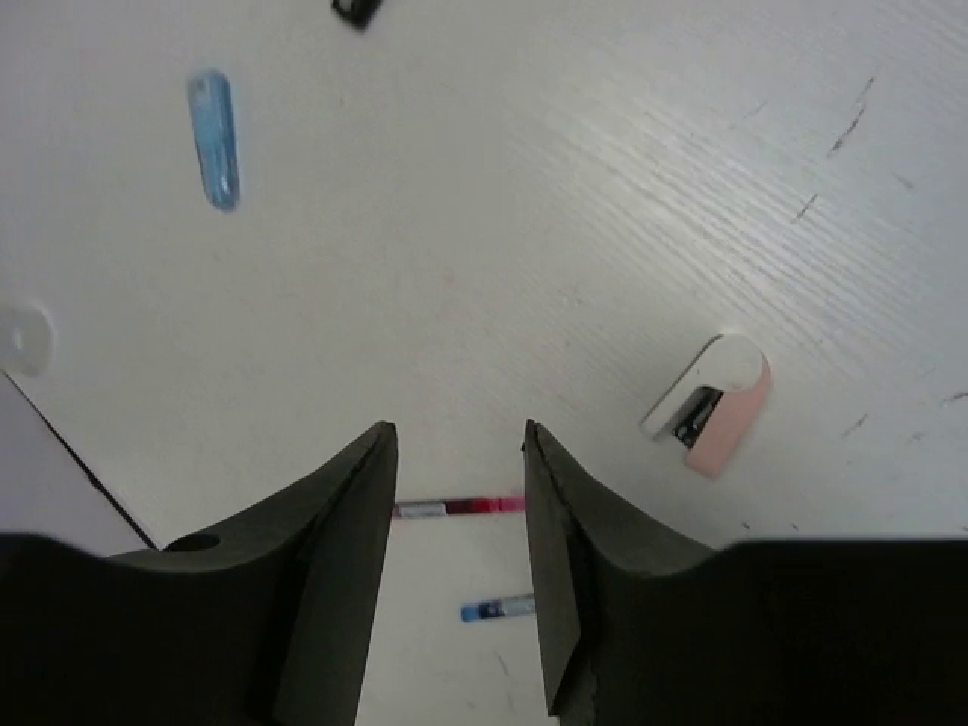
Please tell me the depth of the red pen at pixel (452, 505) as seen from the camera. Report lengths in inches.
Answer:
13.6
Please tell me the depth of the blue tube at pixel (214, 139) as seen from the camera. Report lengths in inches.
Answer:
14.8
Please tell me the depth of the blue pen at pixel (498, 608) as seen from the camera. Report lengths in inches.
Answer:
13.4
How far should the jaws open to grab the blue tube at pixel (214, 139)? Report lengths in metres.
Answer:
0.026
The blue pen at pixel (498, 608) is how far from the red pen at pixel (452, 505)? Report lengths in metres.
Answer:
0.064
